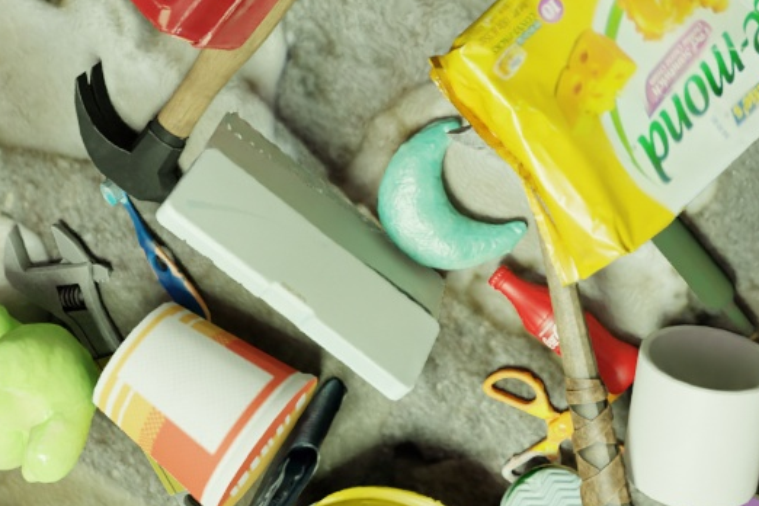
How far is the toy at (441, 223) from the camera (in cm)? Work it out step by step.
Edges: (416, 131), (496, 262)
Real size across the line of sight ≈ 10.5 cm
Size in the image = sqrt((496 - 416)^2 + (262 - 131)^2) = 153 px
Focal length ≈ 1330 px
Depth = focal length * real size / size in the image = 1330 * 10.5 / 153 = 91.3 cm
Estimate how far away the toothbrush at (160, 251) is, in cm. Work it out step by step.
Edges: (106, 180), (203, 318)
Real size across the line of sight ≈ 12.6 cm
Size in the image = sqrt((203 - 106)^2 + (318 - 180)^2) = 169 px
Depth = focal length * real size / size in the image = 1330 * 12.6 / 169 = 99.2 cm
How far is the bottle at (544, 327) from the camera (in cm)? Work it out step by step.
Edges: (492, 274), (634, 378)
Real size across the line of sight ≈ 12.2 cm
Size in the image = sqrt((634 - 492)^2 + (378 - 274)^2) = 176 px
Depth = focal length * real size / size in the image = 1330 * 12.2 / 176 = 92.2 cm
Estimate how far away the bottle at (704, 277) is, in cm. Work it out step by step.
Edges: (667, 225), (753, 337)
Real size across the line of sight ≈ 9.4 cm
Size in the image = sqrt((753 - 667)^2 + (337 - 225)^2) = 141 px
Depth = focal length * real size / size in the image = 1330 * 9.4 / 141 = 88.7 cm
